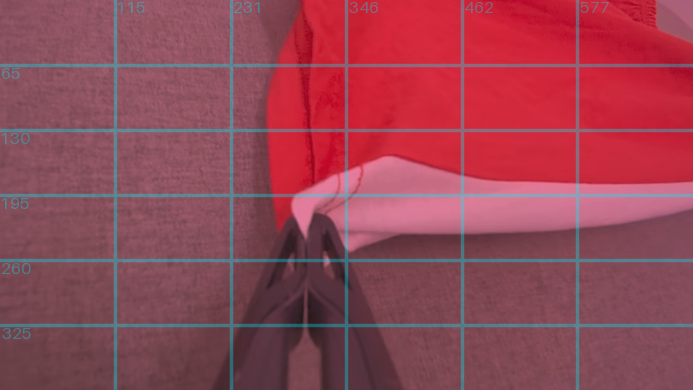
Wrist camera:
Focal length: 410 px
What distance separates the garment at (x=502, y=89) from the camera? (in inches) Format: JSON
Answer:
{"value_in": 7.6}
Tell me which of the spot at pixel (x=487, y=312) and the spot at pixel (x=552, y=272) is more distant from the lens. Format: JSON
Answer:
{"value": "spot at pixel (x=552, y=272)"}
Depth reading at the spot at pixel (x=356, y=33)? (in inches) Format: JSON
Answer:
{"value_in": 6.6}
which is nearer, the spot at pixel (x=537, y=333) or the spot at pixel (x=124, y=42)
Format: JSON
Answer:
{"value": "spot at pixel (x=124, y=42)"}
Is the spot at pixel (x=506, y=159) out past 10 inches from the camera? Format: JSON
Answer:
{"value": false}
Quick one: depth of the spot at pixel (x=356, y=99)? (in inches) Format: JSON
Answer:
{"value_in": 6.0}
